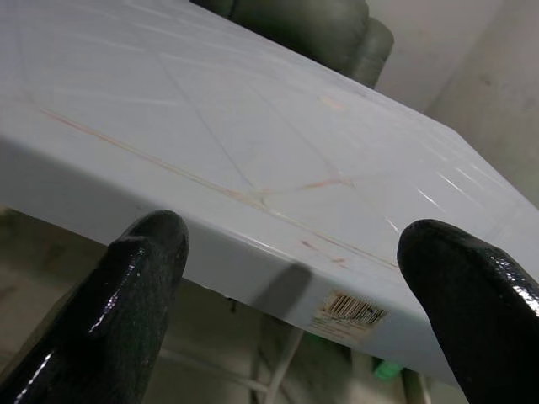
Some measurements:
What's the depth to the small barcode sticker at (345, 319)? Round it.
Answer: 18 cm
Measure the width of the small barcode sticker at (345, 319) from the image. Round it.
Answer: 3 cm
